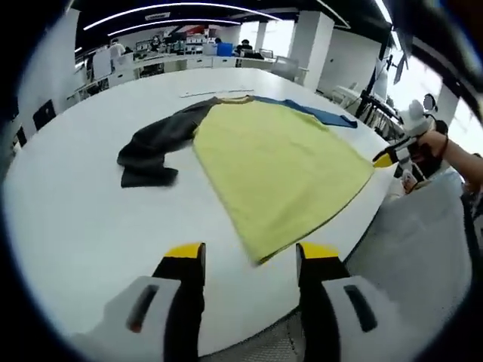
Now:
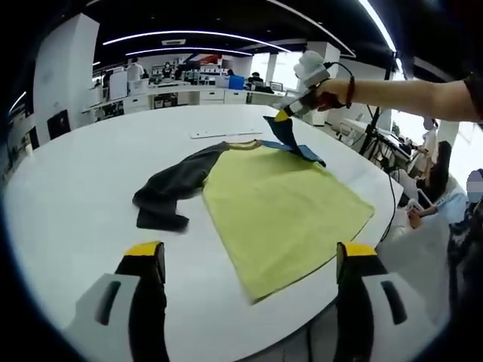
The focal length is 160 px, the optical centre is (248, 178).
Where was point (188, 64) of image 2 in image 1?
[173, 36]
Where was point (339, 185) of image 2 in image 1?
[337, 140]
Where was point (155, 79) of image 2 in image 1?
[139, 54]
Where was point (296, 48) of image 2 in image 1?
[287, 17]
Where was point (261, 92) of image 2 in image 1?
[251, 58]
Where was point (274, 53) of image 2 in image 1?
[264, 21]
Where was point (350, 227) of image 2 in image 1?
[353, 181]
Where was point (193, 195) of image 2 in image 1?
[183, 147]
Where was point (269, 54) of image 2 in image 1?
[259, 23]
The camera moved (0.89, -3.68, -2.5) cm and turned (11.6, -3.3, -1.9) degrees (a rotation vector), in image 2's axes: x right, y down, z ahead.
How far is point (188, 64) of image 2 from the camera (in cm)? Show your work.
Match in image 1: (173, 36)
Lens distortion: too large to triangulate
Depth ~ 424.7 cm
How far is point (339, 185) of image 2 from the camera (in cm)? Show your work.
Match in image 1: (337, 140)
Lens distortion: too large to triangulate
Depth ~ 39.0 cm
